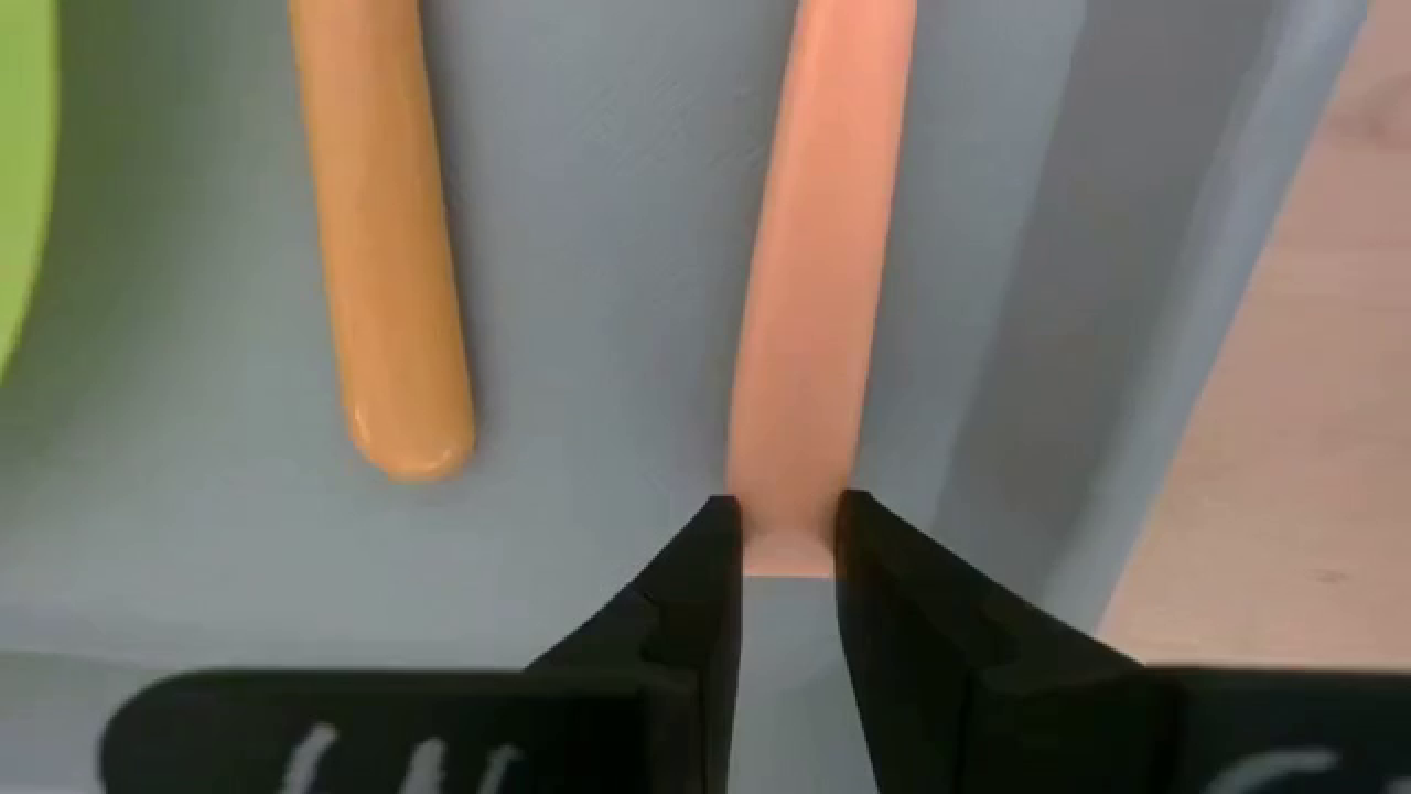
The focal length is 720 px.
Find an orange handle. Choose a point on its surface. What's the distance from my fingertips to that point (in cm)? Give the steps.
Where the fingertips would meet: at (777, 522), depth: about 10.9 cm
Orange handle: at (384, 243), depth: about 10.1 cm
Forward = object depth - fingertip depth = 10.1 - 10.9 = -0.8 cm
Right of the fingertips: about -5.6 cm
Down from the fingertips: about -4.1 cm
Straight-line distance = sqrt(forward^2 + right^2 + down^2) = sqrt((-0.8)^2 + (-5.6)^2 + (-4.1)^2) = 7.0 cm
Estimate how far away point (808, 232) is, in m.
0.098
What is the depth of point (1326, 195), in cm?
10.5
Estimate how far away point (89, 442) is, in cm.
12.2
